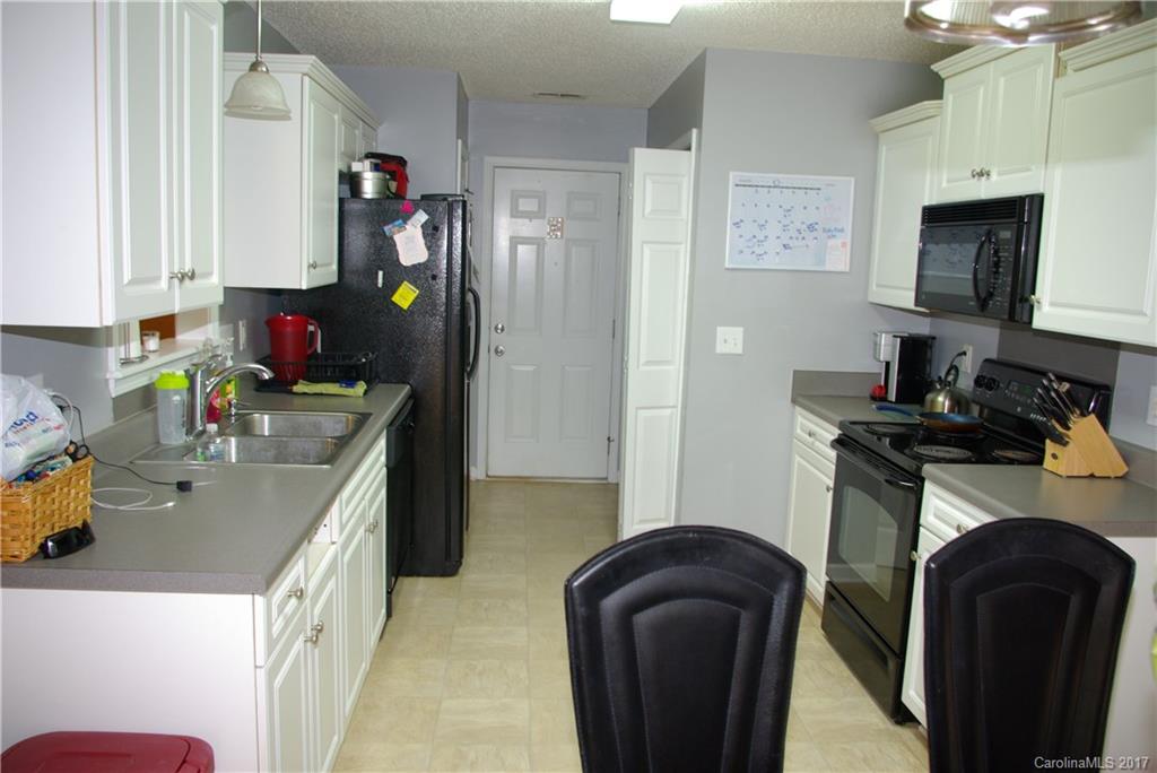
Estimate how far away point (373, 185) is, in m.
3.923
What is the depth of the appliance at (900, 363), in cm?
404.7
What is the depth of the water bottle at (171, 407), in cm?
271.6
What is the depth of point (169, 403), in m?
2.665
